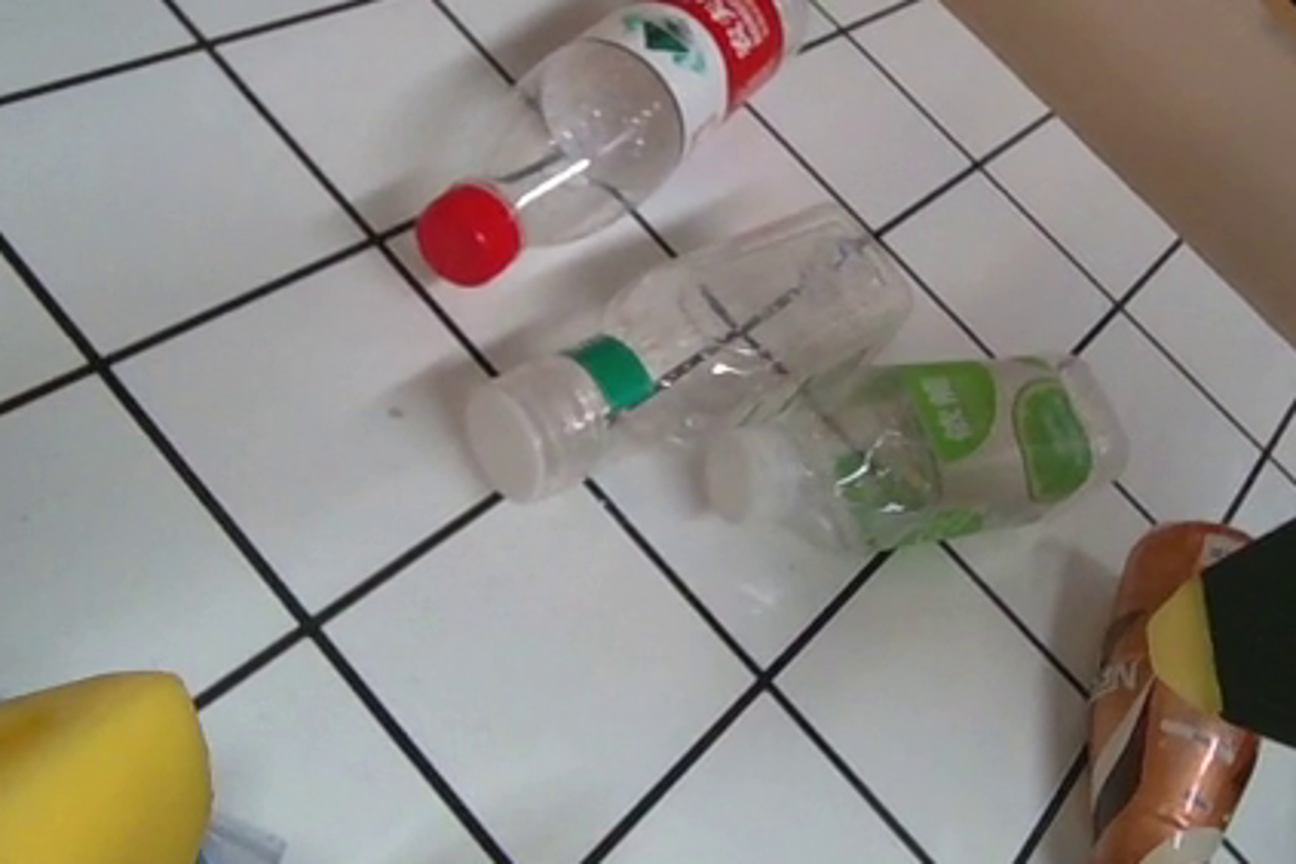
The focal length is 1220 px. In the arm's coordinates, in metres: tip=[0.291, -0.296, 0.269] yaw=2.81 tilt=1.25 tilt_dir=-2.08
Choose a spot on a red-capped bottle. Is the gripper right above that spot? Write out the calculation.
Red-capped bottle: at (629, 105)
Where the gripper would land: below the image
Error right in the image ≈ 0.033 m
Error up in the image ≈ 0.315 m
Image right, in the arm's axes = (cos(yaw), sin(yaw)) = (cos(2.81), sin(2.81)) = (-0.946, 0.326)
Image up, in the arm's axes = (-sin(yaw), cos(yaw)) = (-0.326, -0.946)
Move = error right × image right + error up × image up = 0.033 × (-0.946, 0.326) + 0.315 × (-0.326, -0.946) = (-0.134, -0.287) m
Target = tip + move = (0.291, -0.296) + (-0.134, -0.287) = (0.157, -0.583) m
Length of the move = √((-0.134)² + (-0.287)²) = 0.317 m
Lined up (within 0.02 m)? 0.317 ≥ 0.02, so no
